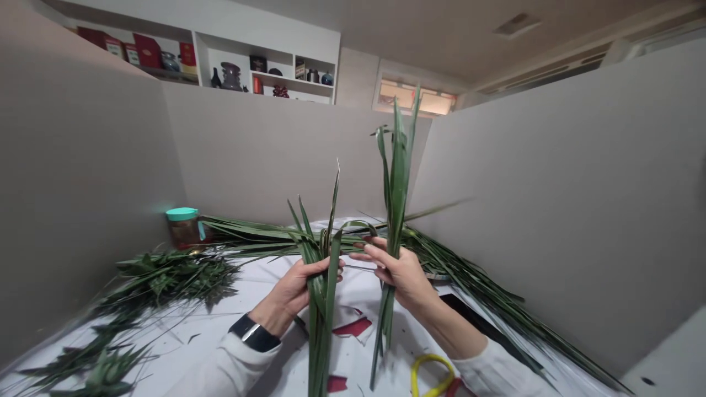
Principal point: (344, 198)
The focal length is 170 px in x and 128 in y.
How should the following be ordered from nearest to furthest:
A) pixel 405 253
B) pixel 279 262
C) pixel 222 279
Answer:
1. pixel 405 253
2. pixel 222 279
3. pixel 279 262

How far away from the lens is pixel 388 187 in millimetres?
307

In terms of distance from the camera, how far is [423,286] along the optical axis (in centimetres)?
22.0

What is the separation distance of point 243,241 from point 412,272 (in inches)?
21.93

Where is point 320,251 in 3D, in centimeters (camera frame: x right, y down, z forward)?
(-4.3, 12.8, 31.5)

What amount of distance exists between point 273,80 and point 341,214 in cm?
204.2

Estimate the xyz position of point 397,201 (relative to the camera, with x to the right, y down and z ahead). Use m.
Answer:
(0.091, 0.007, 0.296)

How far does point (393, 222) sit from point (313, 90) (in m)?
2.158

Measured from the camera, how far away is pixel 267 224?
0.616 metres

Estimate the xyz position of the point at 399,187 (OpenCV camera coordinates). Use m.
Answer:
(0.098, -0.026, 0.306)

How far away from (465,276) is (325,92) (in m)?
2.280

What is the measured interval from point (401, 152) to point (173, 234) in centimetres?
67.0

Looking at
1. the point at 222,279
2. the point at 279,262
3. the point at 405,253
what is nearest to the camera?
the point at 405,253

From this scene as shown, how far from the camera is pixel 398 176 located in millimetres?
313

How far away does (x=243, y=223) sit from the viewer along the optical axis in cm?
60.5

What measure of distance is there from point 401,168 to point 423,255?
36.7 cm

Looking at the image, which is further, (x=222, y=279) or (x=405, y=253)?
(x=222, y=279)

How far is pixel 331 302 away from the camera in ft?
0.830

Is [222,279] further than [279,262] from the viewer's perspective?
No

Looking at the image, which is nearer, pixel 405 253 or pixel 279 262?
pixel 405 253

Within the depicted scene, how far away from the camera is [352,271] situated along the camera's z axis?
486 millimetres

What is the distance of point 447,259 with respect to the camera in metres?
0.481

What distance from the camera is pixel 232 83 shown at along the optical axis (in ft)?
5.308
